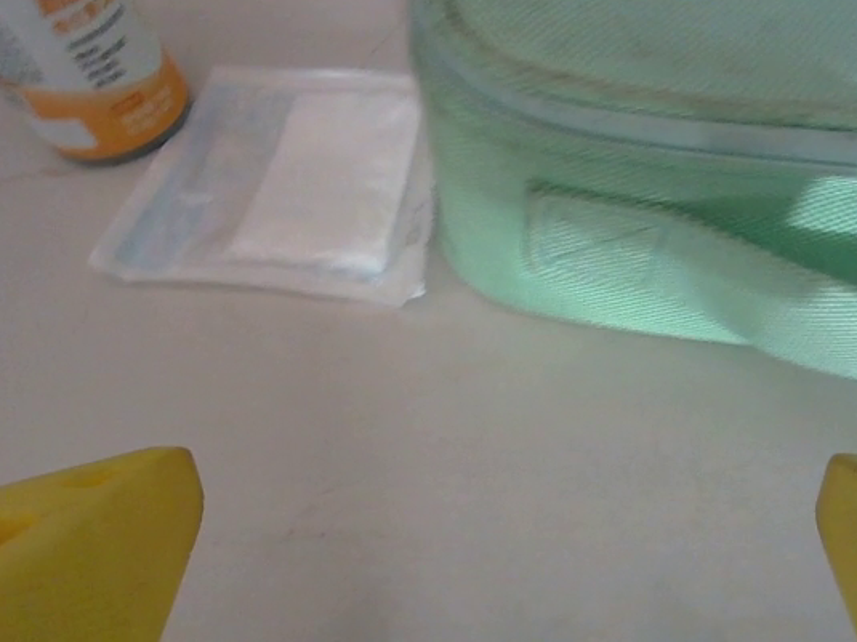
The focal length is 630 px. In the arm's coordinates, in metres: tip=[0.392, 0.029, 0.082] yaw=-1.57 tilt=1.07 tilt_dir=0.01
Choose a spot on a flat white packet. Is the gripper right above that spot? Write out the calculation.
Flat white packet: pixel (284, 186)
Going straight down, the gripper lands at: (514, 559)
Gap right in the image ≈ -0.078 m
Gap up in the image ≈ 0.114 m
Image right, in the arm's axes = (cos(yaw), sin(yaw)) = (cos(-1.57), sin(-1.57)) = (0.001, -1.000)
Image up, in the arm's axes = (-sin(yaw), cos(yaw)) = (1.000, 0.001)
Move = gap right × image right + gap up × image up = -0.078 × (0.001, -1.000) + 0.114 × (1.000, 0.001) = (0.114, 0.078) m
New position = tip + move = (0.392, 0.029) + (0.114, 0.078) = (0.506, 0.107) m
Length of the move = √(0.114² + 0.078²) = 0.138 m
Lined up (within 0.02 m)? 0.138 ≥ 0.02, so no
